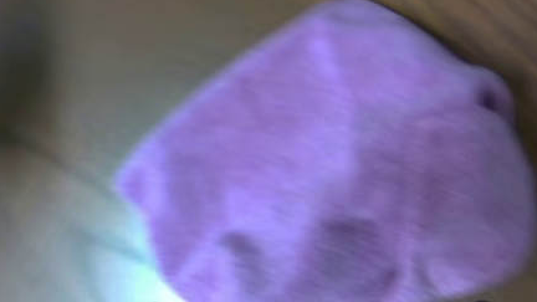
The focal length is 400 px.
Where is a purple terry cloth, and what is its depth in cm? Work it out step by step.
Position in the image: (330, 185)
Edge pixels: (167, 279), (507, 89)
Span in the image = sqrt((507 - 167)^2 + (279 - 89)^2) = 389 px
True span: about 23.7 cm
Distance from the camera = focal length * true span / span in the image = 400 * 23.7 / 389 = 24.4 cm
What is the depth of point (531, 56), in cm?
22.8
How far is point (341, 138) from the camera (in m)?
0.225
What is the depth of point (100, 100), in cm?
28.0
